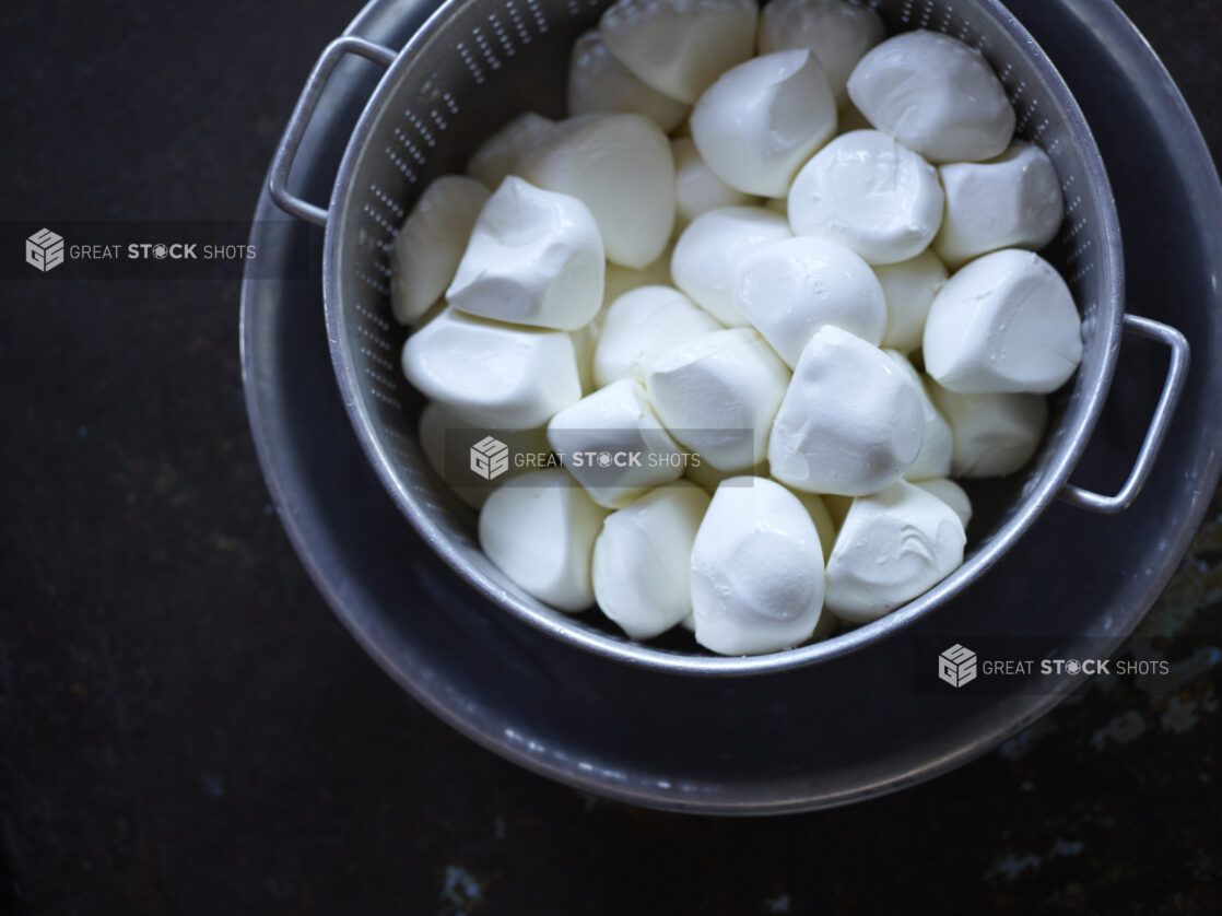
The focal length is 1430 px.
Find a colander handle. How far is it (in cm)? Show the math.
Location: (1153, 427)
Endpoints: (1107, 513), (1176, 330)
Apparent size = √((1176 - 1107)² + (513 - 330)²) = 196 px
True size ≈ 6.3 cm
Depth = focal length · true size / apparent size = 1430 · 6.3 / 196 = 46.0 cm
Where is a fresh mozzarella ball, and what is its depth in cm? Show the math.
Location: (493, 371)
Endpoints: (403, 351), (580, 388)
Apparent size = √((580 - 403)² + (388 - 351)²) = 181 px
True size ≈ 6.5 cm
Depth = focal length · true size / apparent size = 1430 · 6.5 / 181 = 51.4 cm
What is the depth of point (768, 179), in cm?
53.0
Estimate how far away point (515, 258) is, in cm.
51.0
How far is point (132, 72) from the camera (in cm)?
61.0
